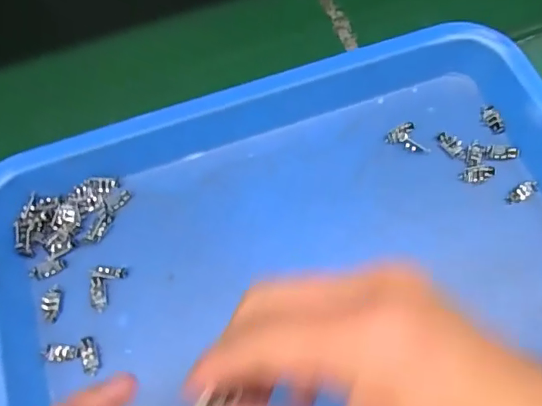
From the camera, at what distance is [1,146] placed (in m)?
0.445

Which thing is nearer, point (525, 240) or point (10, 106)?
point (525, 240)

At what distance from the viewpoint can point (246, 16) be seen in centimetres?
47.7

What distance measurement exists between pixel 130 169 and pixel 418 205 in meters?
0.228

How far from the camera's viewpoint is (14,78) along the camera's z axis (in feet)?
1.488

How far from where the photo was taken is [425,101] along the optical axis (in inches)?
16.02

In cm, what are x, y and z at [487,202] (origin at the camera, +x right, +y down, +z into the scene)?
(16.4, 0.0, 36.8)

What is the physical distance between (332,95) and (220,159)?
4.18 inches

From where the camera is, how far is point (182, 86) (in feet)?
1.654

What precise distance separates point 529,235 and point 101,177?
327 millimetres

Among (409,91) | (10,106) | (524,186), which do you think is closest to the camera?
(524,186)

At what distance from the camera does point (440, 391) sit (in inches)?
5.50

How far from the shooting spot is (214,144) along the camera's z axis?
39.1 cm

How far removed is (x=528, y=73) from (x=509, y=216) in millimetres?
111

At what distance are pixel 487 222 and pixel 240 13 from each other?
298 mm

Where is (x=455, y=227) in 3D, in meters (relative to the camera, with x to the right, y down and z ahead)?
(0.139, 0.018, 0.366)

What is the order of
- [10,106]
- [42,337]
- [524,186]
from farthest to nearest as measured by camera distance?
[10,106] > [524,186] > [42,337]

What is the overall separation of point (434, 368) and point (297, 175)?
0.249 meters

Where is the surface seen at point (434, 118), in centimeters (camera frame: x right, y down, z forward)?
(13.3, -6.9, 39.8)

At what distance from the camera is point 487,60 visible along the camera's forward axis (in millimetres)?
389

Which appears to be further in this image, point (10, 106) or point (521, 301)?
point (10, 106)

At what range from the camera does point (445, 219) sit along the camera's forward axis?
368 millimetres
